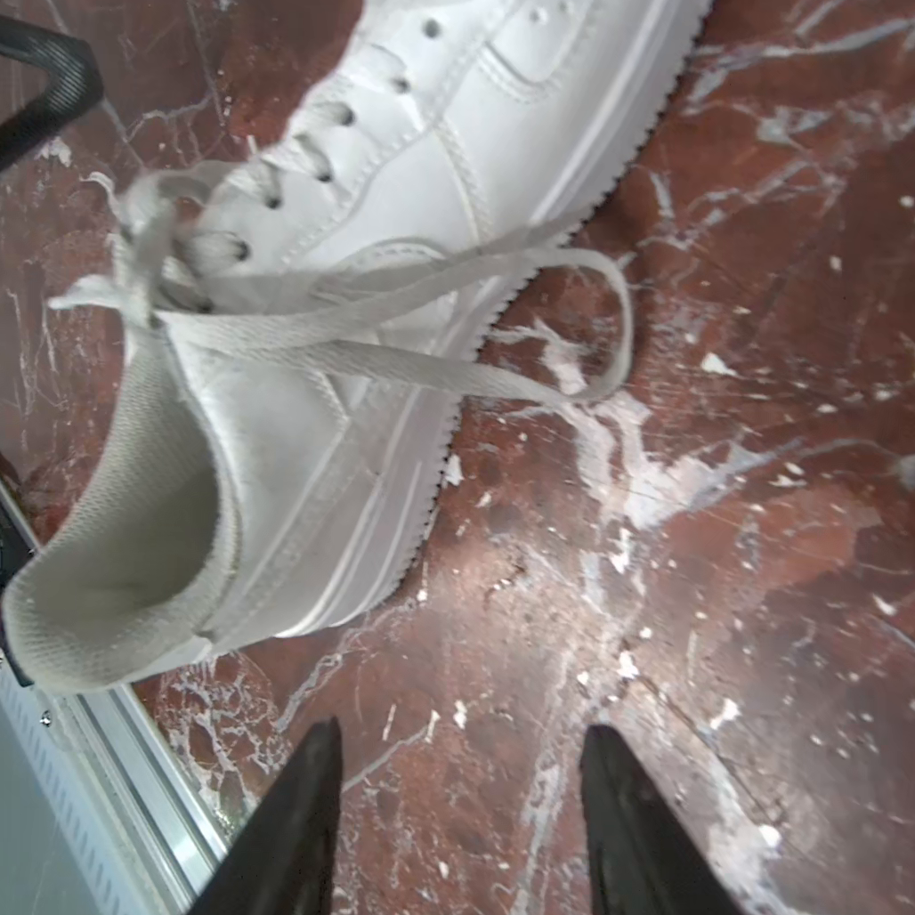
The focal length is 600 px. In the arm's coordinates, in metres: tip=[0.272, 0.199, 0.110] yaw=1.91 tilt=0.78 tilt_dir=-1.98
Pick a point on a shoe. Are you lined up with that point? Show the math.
Shoe: at (306, 308)
Spot straight below the gripper: (651, 599)
Offset right in the picture ≈ -0.053 m
Offset up in the picture ≈ 0.074 m
Picture right, in the arm's axes = (cos(yaw), sin(yaw)) = (cos(1.91), sin(1.91)) = (-0.333, 0.943)
Picture up, in the arm's axes = (-sin(yaw), cos(yaw)) = (-0.943, -0.333)
Move = offset right · picture right + offset up · picture up = -0.053 · (-0.333, 0.943) + 0.074 · (-0.943, -0.333) = (-0.052, -0.075) m
Target = tip + move = (0.272, 0.199) + (-0.052, -0.075) = (0.220, 0.124) m
Length of the move = √((-0.052)² + (-0.075)²) = 0.091 m
Lined up (within 0.02 m)? 0.091 ≥ 0.02, so no
